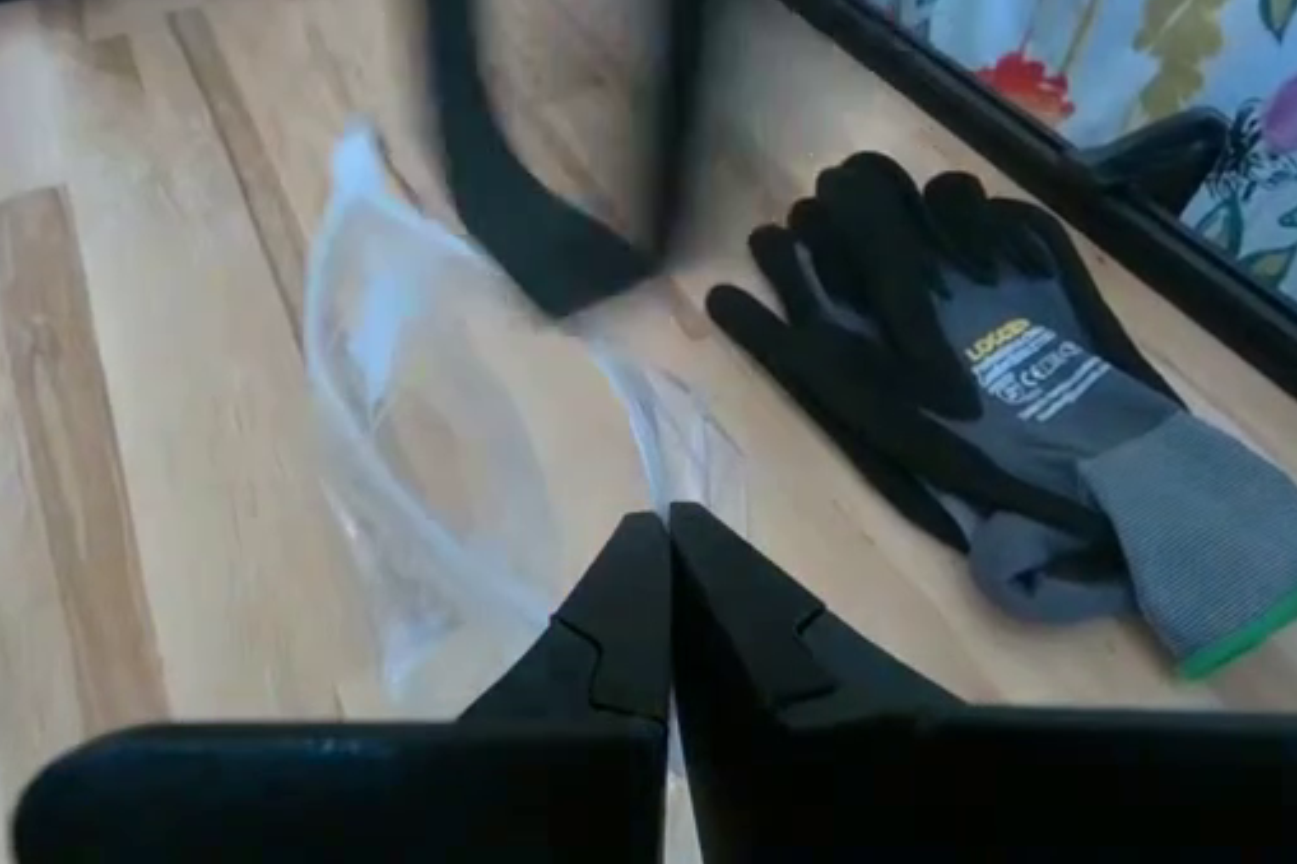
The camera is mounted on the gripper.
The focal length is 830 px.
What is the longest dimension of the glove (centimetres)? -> I'd say 21.3 cm.
